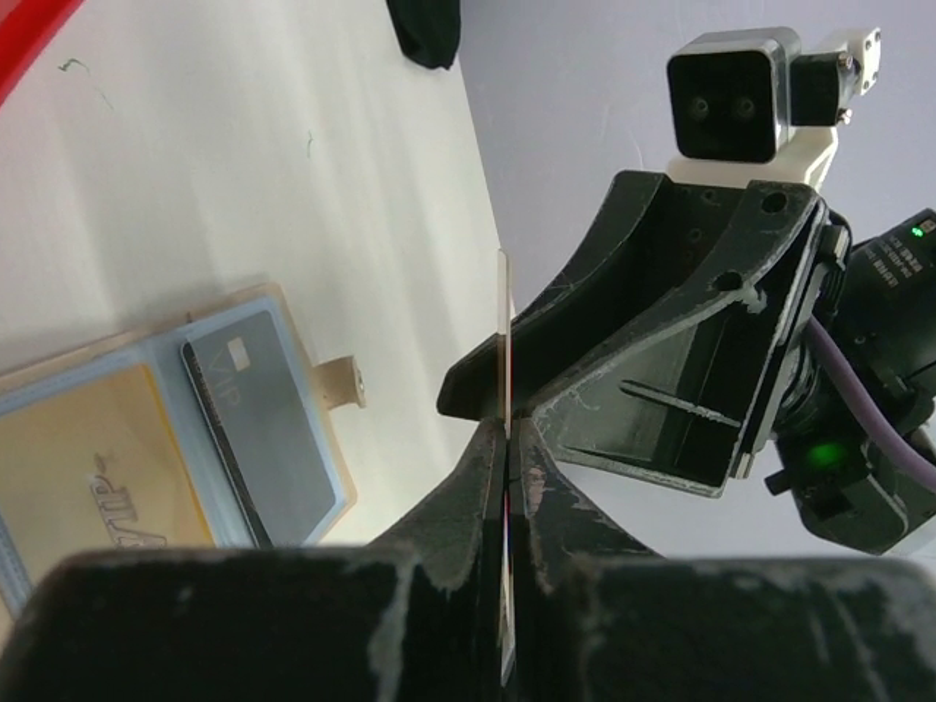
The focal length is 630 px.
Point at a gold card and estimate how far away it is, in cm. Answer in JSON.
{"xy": [79, 459], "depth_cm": 15.8}
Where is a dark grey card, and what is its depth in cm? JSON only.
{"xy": [237, 366], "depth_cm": 22.3}
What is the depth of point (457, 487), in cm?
9.9
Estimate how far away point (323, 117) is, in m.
0.34
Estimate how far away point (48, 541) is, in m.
0.15
